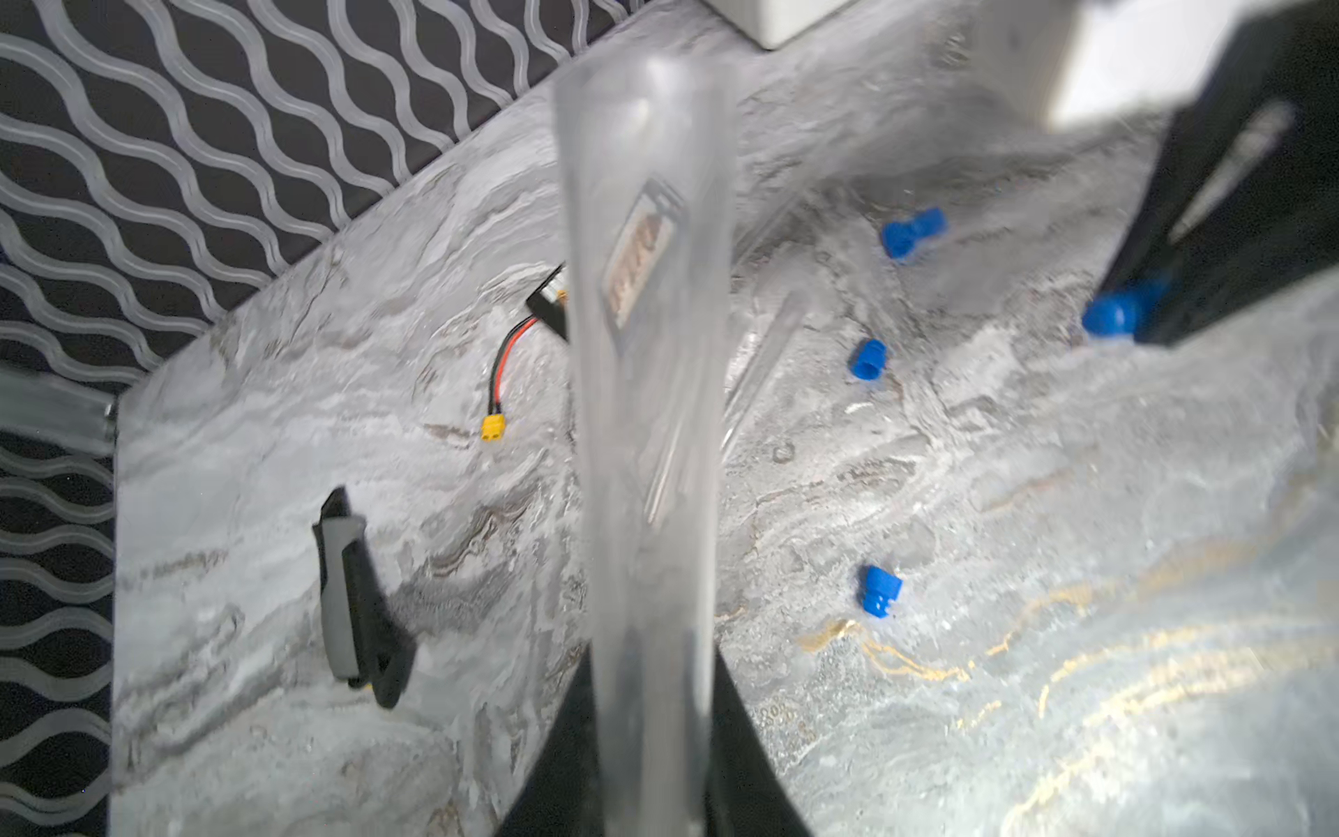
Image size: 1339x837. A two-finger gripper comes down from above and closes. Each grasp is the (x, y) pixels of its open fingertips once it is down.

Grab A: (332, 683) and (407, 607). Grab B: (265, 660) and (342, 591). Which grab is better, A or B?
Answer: A

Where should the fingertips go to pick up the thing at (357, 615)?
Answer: [[316, 642], [391, 559]]

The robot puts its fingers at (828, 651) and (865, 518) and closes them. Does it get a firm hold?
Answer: No

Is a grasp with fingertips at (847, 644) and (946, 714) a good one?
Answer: No

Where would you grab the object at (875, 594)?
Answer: [[842, 580], [918, 610]]

